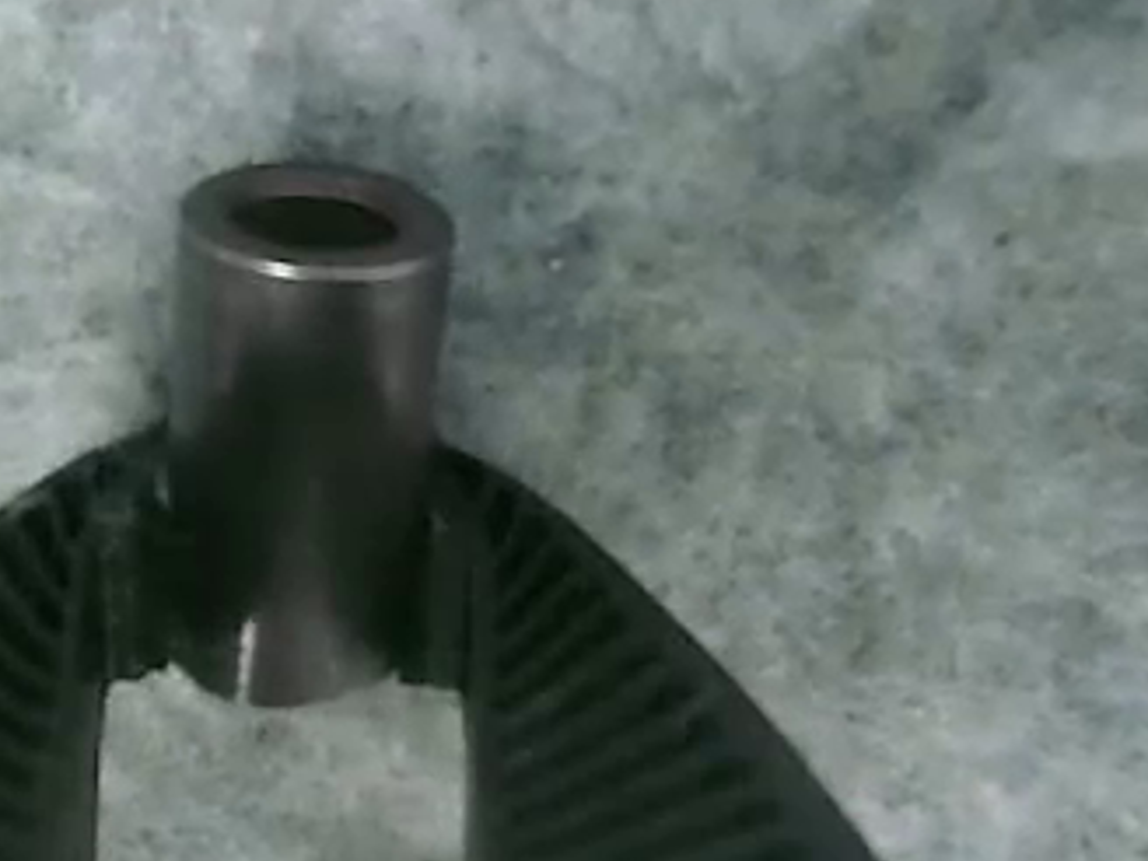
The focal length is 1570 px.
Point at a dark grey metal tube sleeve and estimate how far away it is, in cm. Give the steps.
Pixel: (302, 407)
Endpoints: (273, 706), (321, 162)
Span in the image = √((321 - 273)² + (706 - 162)²) = 546 px
Real span ≈ 3.9 cm
Depth = focal length × real span / span in the image = 1570 × 3.9 / 546 = 11.2 cm
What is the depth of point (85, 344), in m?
0.12
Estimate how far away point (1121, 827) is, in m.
0.14
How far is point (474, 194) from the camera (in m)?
0.12
